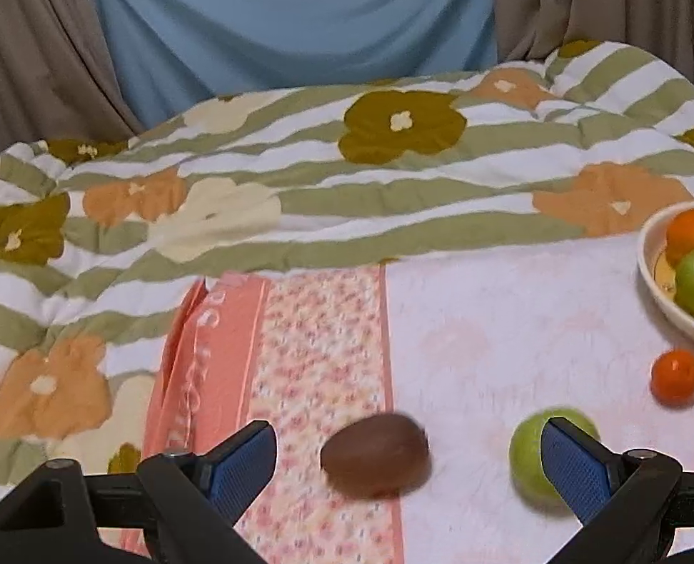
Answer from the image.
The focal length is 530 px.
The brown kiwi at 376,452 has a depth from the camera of 30.1cm.
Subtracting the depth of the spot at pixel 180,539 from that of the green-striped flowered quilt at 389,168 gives 89.7cm.
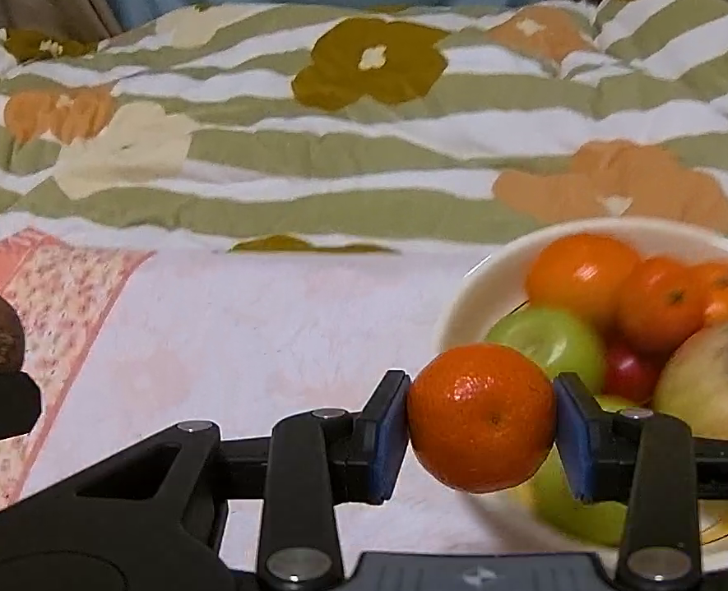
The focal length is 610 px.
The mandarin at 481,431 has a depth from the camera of 12.3cm.
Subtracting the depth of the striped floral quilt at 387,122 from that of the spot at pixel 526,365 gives -69.5cm.
